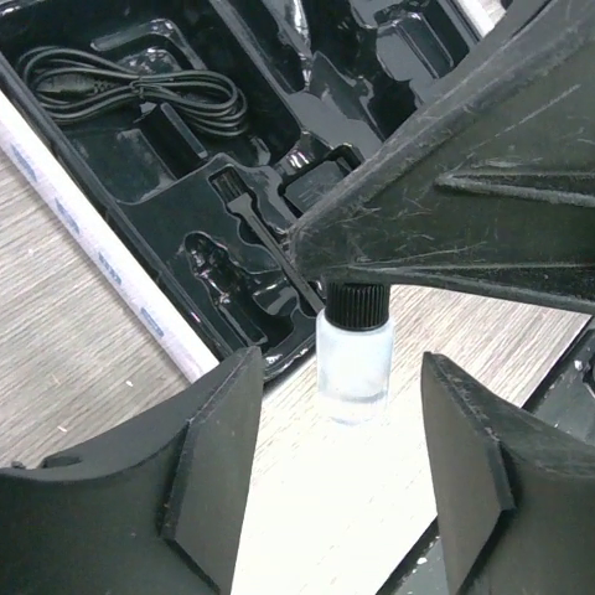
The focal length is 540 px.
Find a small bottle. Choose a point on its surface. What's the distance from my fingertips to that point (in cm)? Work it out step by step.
Where the fingertips would meet: at (337, 364), depth ≈ 14.9 cm
Small bottle: at (355, 325), depth ≈ 13.0 cm
Ahead = object depth - fingertip depth = 13.0 - 14.9 = -1.9 cm
Right of the fingertips ≈ 0.5 cm
Down from the fingertips ≈ -1.2 cm
Distance = sqrt(ahead^2 + right^2 + down^2) = sqrt((-1.9)^2 + 0.5^2 + (-1.2)^2) = 2.3 cm
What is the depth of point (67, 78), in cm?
24.6
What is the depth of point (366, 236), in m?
0.117
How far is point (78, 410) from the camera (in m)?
0.248
